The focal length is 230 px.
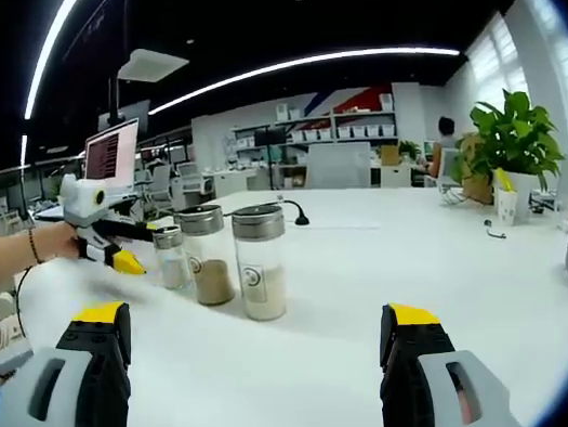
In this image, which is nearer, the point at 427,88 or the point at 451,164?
the point at 451,164

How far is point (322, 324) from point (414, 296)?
0.417 ft

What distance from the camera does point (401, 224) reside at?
51.1 cm

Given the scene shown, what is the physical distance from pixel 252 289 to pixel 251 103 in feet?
18.971

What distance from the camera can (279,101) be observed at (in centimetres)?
515.7

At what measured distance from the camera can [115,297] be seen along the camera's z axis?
0.264 meters

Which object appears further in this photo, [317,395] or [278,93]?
[278,93]

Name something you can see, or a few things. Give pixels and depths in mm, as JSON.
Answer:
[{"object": "monitor", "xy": [110, 156], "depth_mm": 593}]

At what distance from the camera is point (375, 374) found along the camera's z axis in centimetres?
14.8

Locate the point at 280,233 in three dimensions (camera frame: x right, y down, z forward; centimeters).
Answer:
(-0.3, 2.0, 22.8)

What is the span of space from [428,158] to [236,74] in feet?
11.155

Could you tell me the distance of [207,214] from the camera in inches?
9.72

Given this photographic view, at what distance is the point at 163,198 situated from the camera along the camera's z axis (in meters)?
2.944

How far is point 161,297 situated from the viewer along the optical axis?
281mm

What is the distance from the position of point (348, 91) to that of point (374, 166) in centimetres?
270.3

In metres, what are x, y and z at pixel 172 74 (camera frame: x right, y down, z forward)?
(-1.886, -2.440, 3.099)

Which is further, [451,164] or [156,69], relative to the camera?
[156,69]

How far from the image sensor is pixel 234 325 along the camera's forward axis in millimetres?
232
